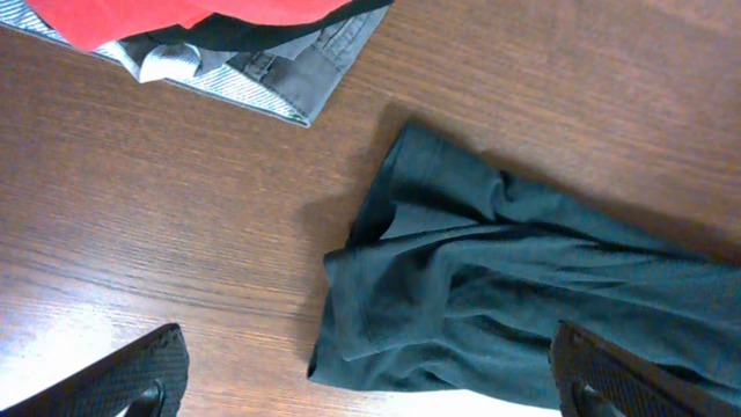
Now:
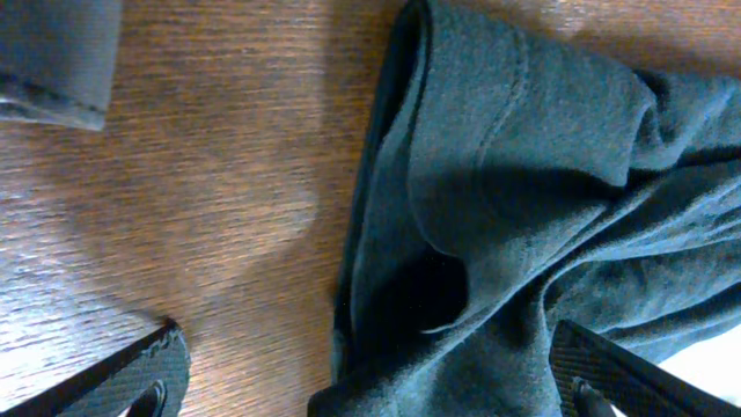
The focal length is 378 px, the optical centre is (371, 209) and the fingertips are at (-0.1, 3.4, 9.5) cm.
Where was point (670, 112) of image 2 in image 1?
[512, 190]
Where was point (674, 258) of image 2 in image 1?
[546, 295]
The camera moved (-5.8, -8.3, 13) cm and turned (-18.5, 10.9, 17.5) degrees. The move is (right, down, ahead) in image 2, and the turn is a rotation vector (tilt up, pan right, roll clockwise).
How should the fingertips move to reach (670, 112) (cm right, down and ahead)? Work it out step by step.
In image 1: (512, 190)
Lens distortion: small
With the camera's turn undone = (512, 190) rotated by (18.5, -10.9, -17.5) degrees = (412, 33)
Disparity in x = 412 − 670 = -258 px
Pixels from centre = 412 − 371 = 41 px
Depth = (focal length × move right − pixels from centre × move ahead) ÷ disparity = (378 × (-5.8) − 41 × 13) ÷ (-258) = (-2192.4 − 533) ÷ (-258) = -2725.4 ÷ (-258) = 10.6 cm
Right of the camera ≈ 8.6 cm
Down from the camera ≈ -2.7 cm
From the fingertips = (right, down, depth) − fingertips = (8.6, -2.7, 10.6) − (-0.1, 3.4, 9.5) = (8.7, -6.1, 1.1) cm
If I closed now, would that point be between the fingertips? no
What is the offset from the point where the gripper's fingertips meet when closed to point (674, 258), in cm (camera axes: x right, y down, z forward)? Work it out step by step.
In image 1: (546, 295)
Lens distortion: small
With the camera's turn undone = (546, 295) rotated by (18.5, -10.9, -17.5) degrees = (464, 129)
Disparity in x = 464 − 674 = -210 px
Pixels from centre = 464 − 371 = 93 px
Depth = (focal length × move right − pixels from centre × move ahead) ÷ disparity = (378 × (-5.8) − 93 × 13) ÷ (-210) = (-2192.4 − 1209) ÷ (-210) = -3401.4 ÷ (-210) = 16.2 cm
Right of the camera ≈ 13.2 cm
Down from the camera ≈ 2.2 cm
From the fingertips = (right, down, depth) − fingertips = (13.2, 2.2, 16.2) − (-0.1, 3.4, 9.5) = (13.3, -1.2, 6.7) cm
If I closed now, would that point be between the fingertips? no
